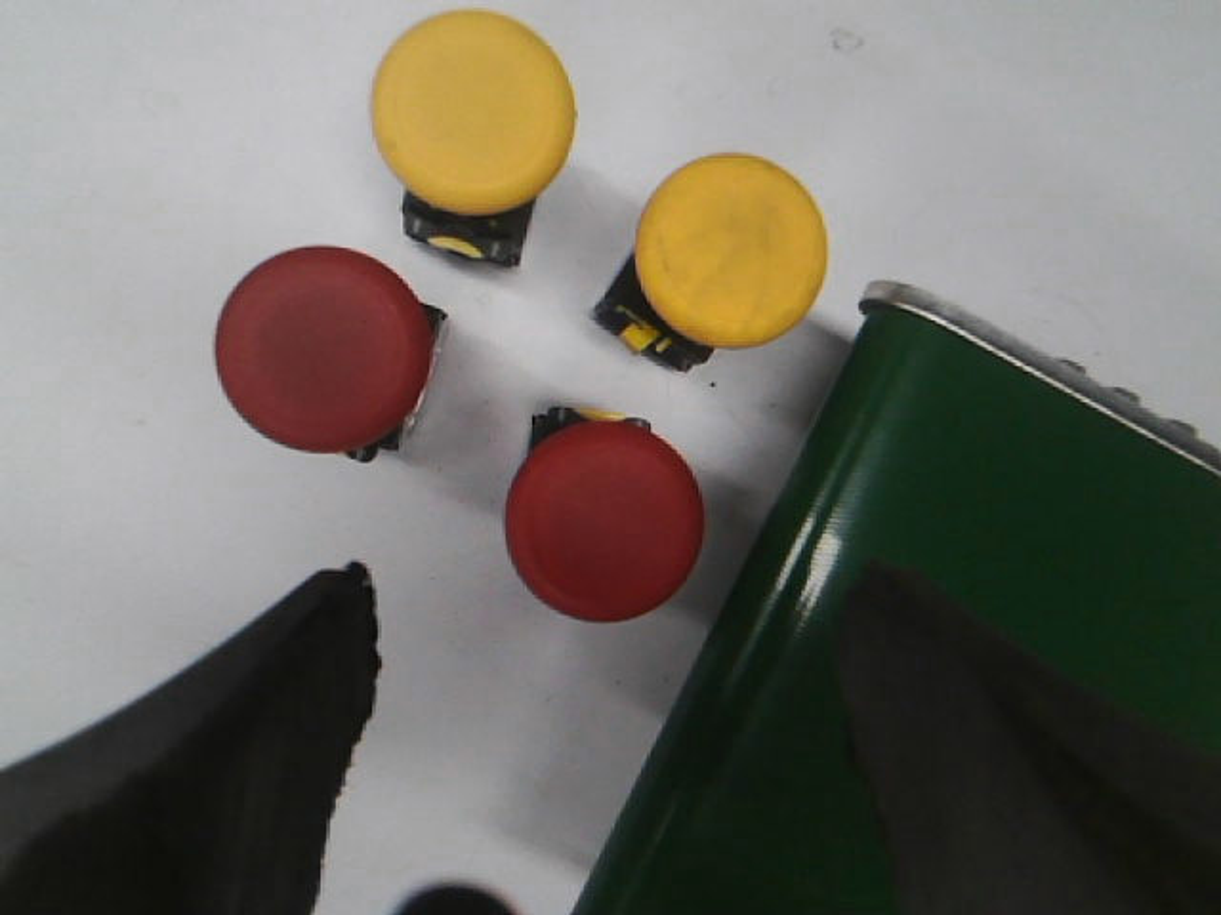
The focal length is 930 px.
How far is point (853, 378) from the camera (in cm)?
19.5
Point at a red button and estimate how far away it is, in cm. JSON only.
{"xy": [325, 338], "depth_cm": 17.2}
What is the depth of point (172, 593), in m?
0.24
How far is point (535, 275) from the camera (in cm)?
25.0
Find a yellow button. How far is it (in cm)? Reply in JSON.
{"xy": [472, 94], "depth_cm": 17.6}
